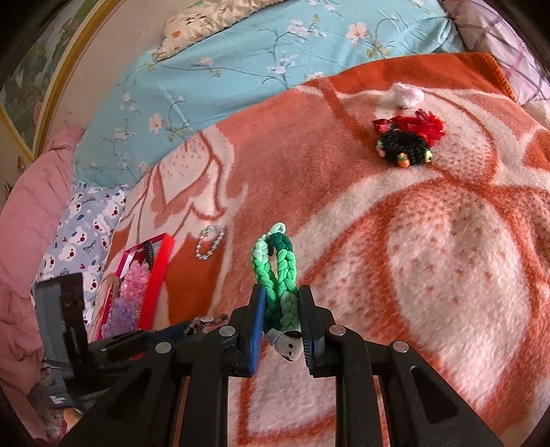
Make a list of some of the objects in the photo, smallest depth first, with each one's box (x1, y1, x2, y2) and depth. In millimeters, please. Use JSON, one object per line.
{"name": "red hair tie", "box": [373, 109, 445, 147], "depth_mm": 191}
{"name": "white fluffy pom-pom", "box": [391, 83, 425, 109], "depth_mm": 232}
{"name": "red box", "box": [97, 233, 174, 339], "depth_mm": 364}

